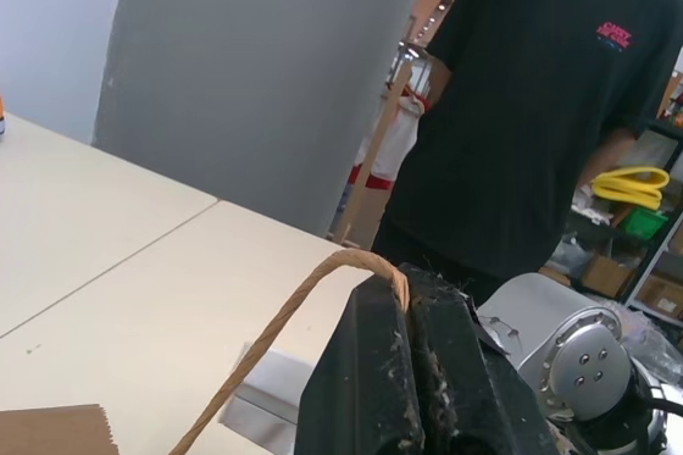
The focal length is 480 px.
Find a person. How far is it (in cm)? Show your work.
Pixel: (544, 115)
Edges: (433, 65), (616, 159)
Span in pixels = √((616 - 433)² + (159 - 65)²) = 206 px
Actual span ≈ 39.6 cm
Distance from the camera = focal length × actual span / span in pixels = 480 × 39.6 / 206 = 92.3 cm
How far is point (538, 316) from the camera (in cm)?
22.4
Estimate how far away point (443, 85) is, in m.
0.913
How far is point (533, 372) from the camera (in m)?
0.213
